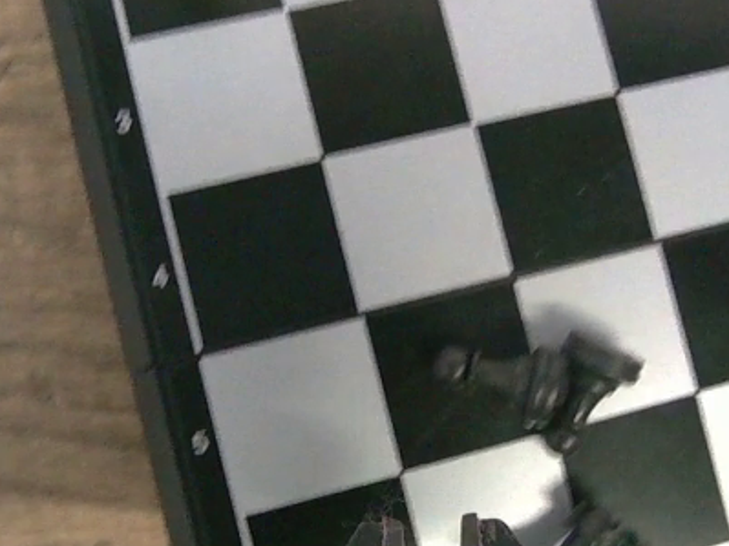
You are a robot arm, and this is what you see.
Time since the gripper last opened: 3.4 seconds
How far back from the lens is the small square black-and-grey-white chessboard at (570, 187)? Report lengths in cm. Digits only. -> 14.6
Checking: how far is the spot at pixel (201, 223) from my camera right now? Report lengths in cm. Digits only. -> 14.5
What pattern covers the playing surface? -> Black and white checks
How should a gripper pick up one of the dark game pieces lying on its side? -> Grip it gently around its body and lift it straight up so that it doesn't knock the pieces nearby.
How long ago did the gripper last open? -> 3.4 seconds ago
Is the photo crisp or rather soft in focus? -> Rather soft and slightly blurry
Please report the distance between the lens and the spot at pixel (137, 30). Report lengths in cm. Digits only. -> 14.9
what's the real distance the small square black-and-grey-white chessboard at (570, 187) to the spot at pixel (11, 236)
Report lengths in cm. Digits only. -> 12.0
